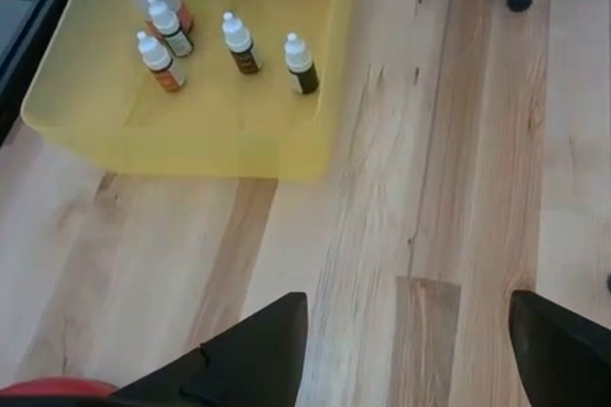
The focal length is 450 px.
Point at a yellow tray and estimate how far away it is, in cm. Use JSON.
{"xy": [260, 113], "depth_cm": 33.4}
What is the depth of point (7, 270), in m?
0.304
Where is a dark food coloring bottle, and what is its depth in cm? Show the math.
Location: (238, 41)
Edges: (225, 13), (255, 73)
Size in pixels = sqrt((255 - 225)^2 + (73 - 13)^2) = 67 px
Actual size ≈ 4.6 cm
Depth = focal length * actual size / size in pixels = 450 * 4.6 / 67 = 30.9 cm
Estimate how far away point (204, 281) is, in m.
0.289
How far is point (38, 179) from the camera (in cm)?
33.0
